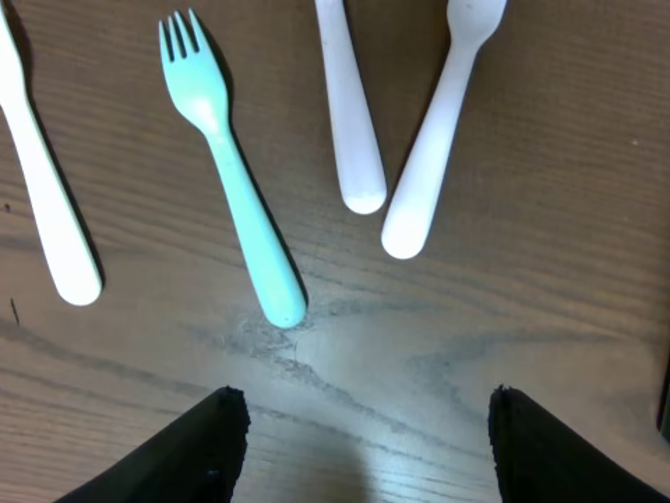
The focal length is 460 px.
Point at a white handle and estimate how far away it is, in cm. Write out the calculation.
Location: (358, 159)
Edges: (330, 109), (366, 102)
Size in the image = sqrt((366 - 330)^2 + (109 - 102)^2) = 37 px
Actual size: about 1.7 cm
Distance = focal length * actual size / size in the image = 460 * 1.7 / 37 = 21.1 cm
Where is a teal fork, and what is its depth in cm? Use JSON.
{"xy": [194, 78], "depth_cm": 20.7}
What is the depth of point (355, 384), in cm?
24.5
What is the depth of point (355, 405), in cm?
24.7
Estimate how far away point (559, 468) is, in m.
0.064
